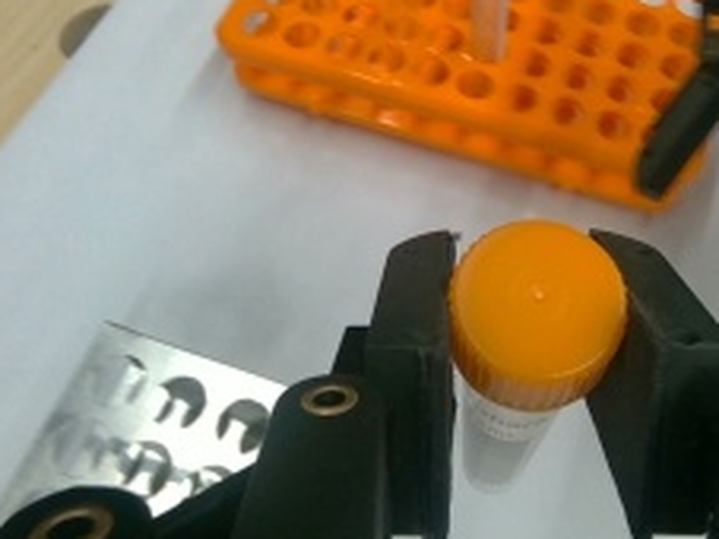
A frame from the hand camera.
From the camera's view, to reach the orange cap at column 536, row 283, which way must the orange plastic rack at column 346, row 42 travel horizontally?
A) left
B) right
B

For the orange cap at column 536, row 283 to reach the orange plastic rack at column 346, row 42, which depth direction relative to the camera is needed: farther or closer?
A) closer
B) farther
B

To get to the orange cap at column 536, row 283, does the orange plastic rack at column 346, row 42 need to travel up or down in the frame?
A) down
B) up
A

